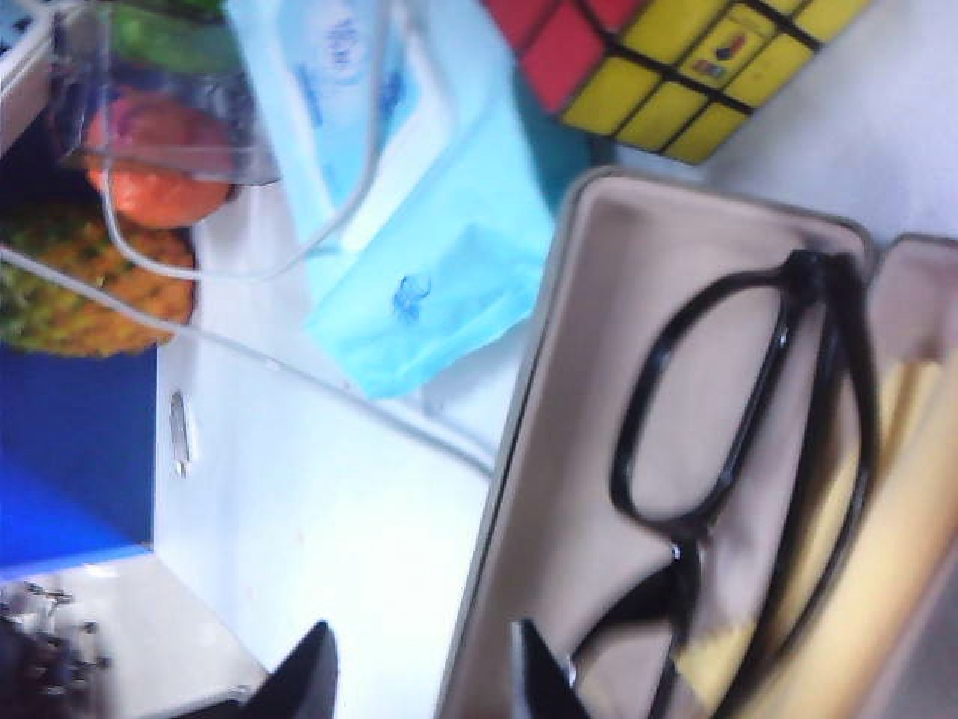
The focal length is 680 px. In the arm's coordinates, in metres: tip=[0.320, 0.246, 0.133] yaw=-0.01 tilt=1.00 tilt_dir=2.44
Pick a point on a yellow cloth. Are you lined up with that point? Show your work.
Yellow cloth: pixel (838, 598)
Where the gripper would land if it went straight down: (776, 529)
Error right in the picture: about 0.023 m
Error up in the picture: about -0.006 m
Picture right, in the arm's axes = (cos(yaw), sin(yaw)) = (cos(-0.01), sin(-0.01)) = (1.000, -0.010)
Picture up, in the arm's axes = (-sin(yaw), cos(yaw)) = (0.010, 1.000)
Move = error right * picture right + error up * picture up = 0.023 * (1.000, -0.010) + (-0.006) * (0.010, 1.000) = (0.023, -0.006) m
Target = tip + move = (0.320, 0.246) + (0.023, -0.006) = (0.343, 0.240) m
Length of the move = sqrt(0.023^2 + (-0.006)^2) = 0.024 m
Lined up (within 0.02 m)? 0.024 >= 0.02, so no
